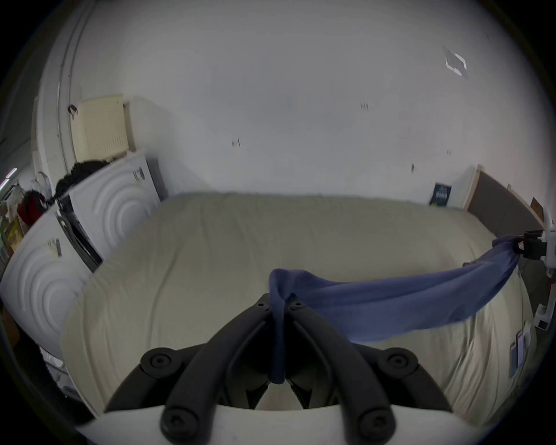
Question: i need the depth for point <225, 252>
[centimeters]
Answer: 48.2 cm

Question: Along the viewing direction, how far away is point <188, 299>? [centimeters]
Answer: 34.4 cm

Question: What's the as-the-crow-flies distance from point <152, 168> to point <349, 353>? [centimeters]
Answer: 137.2 cm

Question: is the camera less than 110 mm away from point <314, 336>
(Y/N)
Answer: Y

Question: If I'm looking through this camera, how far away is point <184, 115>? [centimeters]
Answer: 70.7 cm

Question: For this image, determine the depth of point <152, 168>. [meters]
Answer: 0.933 m

